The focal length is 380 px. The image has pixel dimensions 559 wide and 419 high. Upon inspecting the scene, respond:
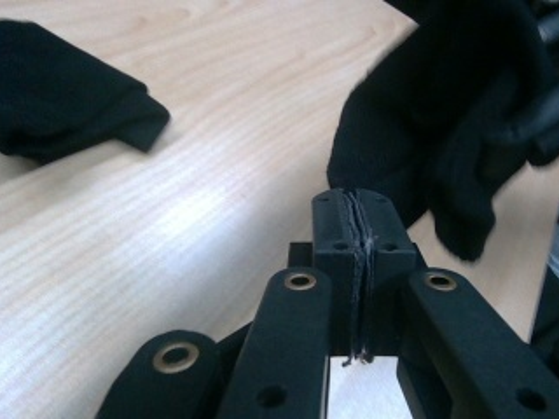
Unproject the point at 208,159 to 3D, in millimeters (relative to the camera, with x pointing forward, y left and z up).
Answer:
(231, 42, 30)

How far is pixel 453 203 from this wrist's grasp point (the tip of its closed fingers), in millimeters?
41

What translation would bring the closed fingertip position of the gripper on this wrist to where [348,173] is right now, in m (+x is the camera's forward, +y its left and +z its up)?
(0.020, -0.004, 0.019)

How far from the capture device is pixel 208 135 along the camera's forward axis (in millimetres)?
244

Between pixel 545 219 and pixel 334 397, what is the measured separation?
24.0cm

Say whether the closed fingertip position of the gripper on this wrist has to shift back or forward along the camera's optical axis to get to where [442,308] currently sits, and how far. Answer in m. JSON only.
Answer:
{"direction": "back", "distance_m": 0.051}

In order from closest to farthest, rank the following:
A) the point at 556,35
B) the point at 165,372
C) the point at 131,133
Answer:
1. the point at 165,372
2. the point at 556,35
3. the point at 131,133

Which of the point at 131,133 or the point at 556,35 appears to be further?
the point at 131,133

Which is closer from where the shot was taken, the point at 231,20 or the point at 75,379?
the point at 75,379

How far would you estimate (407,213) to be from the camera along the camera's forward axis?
0.430 ft

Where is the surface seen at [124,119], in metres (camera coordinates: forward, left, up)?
(0.208, 0.082, 0.048)

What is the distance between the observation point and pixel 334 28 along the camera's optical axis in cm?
38.8

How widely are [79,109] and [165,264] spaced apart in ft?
0.297

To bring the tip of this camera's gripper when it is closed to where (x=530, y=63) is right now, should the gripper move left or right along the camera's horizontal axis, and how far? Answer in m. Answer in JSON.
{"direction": "right", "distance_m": 0.059}

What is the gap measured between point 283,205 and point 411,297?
0.527 ft

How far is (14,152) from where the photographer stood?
6.82 inches

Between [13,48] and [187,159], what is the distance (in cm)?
10.3

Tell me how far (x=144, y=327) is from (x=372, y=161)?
4.56 inches

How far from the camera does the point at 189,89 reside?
10.46 inches

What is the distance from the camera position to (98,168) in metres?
0.207

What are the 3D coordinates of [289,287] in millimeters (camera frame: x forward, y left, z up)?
(68, -2, -14)

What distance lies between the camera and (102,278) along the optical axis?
0.563ft

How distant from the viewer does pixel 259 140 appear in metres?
0.254

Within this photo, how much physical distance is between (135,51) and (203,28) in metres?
0.069

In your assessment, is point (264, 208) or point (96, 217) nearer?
point (96, 217)

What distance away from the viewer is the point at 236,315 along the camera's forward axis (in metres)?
0.176

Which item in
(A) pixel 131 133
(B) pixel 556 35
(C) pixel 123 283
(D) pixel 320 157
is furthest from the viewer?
(D) pixel 320 157
